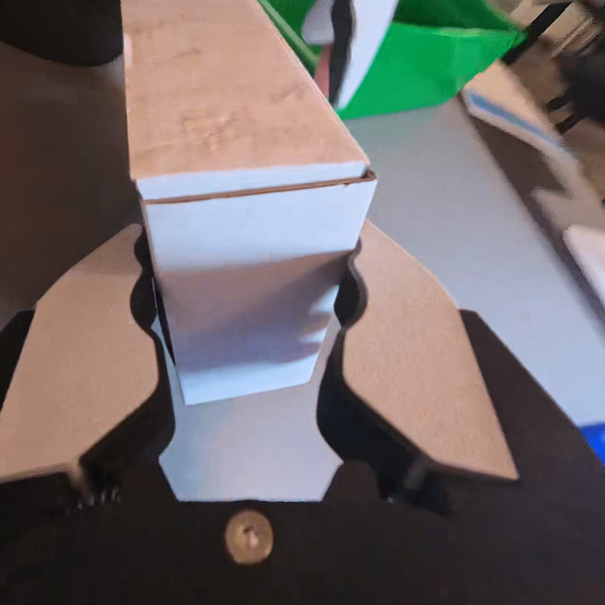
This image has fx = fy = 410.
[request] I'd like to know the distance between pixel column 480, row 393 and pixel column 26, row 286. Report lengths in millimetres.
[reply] around 183 mm
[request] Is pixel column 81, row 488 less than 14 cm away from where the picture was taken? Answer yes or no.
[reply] yes
